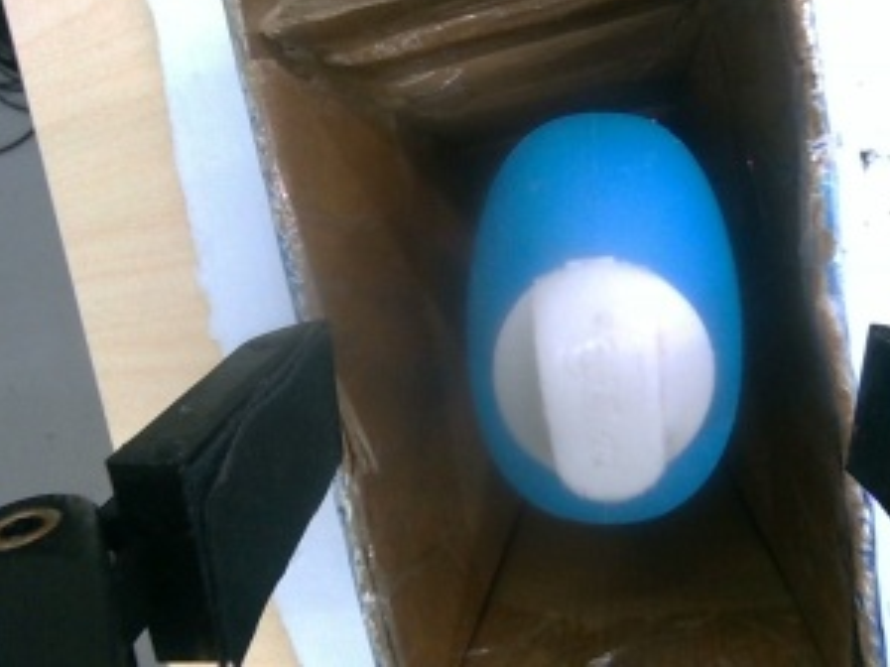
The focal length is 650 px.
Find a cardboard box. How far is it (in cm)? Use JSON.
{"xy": [418, 52], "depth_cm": 16.3}
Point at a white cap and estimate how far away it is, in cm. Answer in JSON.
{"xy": [602, 346], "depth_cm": 8.8}
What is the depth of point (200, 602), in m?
0.064
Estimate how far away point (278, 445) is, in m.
0.079
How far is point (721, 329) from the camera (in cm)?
11.2
